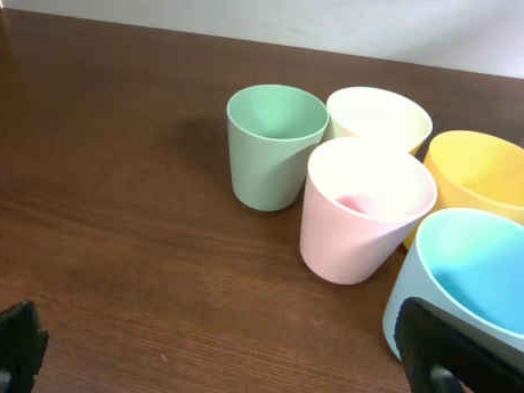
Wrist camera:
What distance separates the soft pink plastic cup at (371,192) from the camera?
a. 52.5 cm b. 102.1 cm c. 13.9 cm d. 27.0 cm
d
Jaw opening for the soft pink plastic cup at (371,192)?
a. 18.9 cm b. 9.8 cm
b
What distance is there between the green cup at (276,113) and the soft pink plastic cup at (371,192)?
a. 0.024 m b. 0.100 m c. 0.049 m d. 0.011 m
b
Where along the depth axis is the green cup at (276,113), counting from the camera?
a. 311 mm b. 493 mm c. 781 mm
a
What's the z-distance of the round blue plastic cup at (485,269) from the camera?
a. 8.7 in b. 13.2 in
a
